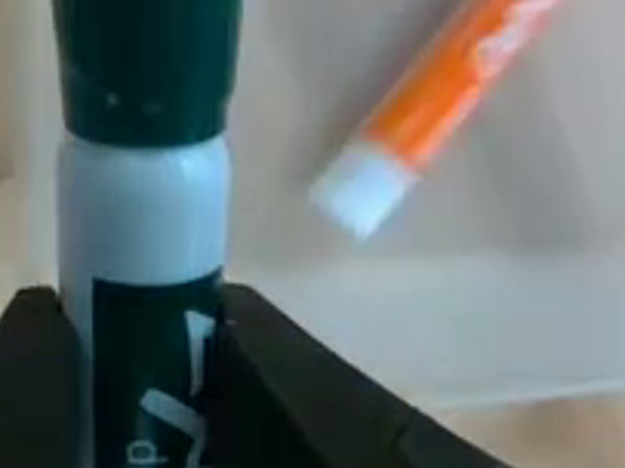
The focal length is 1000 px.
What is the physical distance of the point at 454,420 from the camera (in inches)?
11.37

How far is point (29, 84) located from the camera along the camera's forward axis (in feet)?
0.722

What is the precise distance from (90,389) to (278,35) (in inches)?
6.40

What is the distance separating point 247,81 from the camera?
24.2 centimetres

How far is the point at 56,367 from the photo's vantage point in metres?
0.083

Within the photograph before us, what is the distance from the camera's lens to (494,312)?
0.284m

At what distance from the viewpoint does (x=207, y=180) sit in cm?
9.1

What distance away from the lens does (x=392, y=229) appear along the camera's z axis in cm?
26.6

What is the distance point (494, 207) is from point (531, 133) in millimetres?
21

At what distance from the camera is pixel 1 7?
0.213 metres

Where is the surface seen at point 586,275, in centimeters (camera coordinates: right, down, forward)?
(7.0, 1.0, 29.4)

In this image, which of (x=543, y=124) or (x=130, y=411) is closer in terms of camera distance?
(x=130, y=411)

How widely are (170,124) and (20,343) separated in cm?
2.4

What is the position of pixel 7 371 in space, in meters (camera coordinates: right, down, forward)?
(-0.025, 0.012, 0.081)

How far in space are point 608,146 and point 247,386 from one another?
21.9 cm

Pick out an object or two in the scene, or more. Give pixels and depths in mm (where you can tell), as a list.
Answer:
- clear bin [528,118]
- orange marker [494,26]: 252 mm

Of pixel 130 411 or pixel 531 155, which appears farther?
pixel 531 155

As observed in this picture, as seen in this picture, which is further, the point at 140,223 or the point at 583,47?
the point at 583,47
